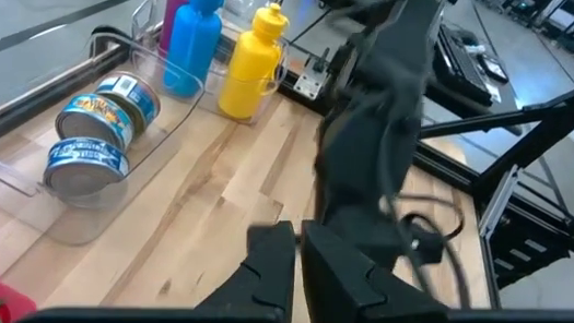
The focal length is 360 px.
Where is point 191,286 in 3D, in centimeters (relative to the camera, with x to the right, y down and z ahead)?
(-10.8, 14.2, 39.2)

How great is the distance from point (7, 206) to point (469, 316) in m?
0.463

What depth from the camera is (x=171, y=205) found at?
1.483ft

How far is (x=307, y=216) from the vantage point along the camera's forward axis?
1.762 ft

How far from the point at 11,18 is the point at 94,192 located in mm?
2130

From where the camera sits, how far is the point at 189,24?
20.60 inches

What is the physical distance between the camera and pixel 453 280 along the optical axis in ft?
1.856

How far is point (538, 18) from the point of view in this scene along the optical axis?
5027mm

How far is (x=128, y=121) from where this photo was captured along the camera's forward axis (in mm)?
427

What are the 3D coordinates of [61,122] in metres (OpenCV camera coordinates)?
(-0.267, -0.046, 0.403)

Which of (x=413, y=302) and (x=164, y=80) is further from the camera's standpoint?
(x=164, y=80)

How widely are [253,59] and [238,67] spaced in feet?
0.098

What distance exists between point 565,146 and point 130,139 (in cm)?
455.7

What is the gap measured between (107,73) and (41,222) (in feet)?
0.979

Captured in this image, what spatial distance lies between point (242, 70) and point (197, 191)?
0.209 meters

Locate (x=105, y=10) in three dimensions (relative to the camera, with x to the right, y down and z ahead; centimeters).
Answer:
(-118.8, -99.1, 226.1)

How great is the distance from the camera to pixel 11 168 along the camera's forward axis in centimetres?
39.8

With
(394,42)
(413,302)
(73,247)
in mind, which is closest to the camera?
(413,302)

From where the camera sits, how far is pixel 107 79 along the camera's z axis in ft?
1.479

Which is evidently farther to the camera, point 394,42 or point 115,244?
point 115,244

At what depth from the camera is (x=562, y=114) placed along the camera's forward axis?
24.59 inches

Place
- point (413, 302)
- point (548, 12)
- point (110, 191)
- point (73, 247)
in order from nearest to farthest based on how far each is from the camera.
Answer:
point (413, 302)
point (73, 247)
point (110, 191)
point (548, 12)

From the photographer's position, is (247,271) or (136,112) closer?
(247,271)
